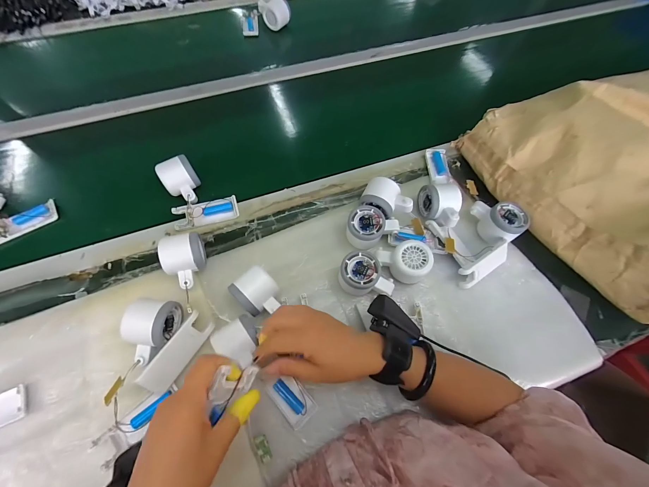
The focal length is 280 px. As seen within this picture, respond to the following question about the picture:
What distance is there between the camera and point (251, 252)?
17.78 inches

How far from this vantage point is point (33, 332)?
0.389 meters

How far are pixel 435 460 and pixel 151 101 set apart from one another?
79.6 centimetres

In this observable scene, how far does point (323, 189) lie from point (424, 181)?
0.629ft

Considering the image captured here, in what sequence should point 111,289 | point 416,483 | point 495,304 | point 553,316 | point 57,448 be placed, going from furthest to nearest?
1. point 495,304
2. point 553,316
3. point 111,289
4. point 57,448
5. point 416,483

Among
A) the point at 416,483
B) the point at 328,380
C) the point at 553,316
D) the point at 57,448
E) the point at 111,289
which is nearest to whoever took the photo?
the point at 416,483

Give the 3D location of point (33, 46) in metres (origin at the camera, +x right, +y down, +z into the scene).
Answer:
(-0.713, -0.484, 0.675)

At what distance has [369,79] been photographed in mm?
715

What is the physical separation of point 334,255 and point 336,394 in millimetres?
198

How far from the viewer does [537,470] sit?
0.762 feet

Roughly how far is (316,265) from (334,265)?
0.092ft

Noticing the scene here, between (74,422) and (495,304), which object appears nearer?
(74,422)

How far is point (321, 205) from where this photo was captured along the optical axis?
0.498 m

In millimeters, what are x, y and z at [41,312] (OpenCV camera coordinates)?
(-418, 101, 406)

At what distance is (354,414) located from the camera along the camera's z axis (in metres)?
0.359

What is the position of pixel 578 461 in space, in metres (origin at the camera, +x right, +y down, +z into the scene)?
(0.199, 0.170, 0.215)

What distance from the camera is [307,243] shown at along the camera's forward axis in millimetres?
451

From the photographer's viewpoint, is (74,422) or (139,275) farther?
(139,275)

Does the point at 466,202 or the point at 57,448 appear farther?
the point at 466,202

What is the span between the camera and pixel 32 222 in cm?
46.0

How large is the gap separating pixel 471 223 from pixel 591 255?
168 mm

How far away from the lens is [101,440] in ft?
1.081

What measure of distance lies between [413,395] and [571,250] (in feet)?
1.124
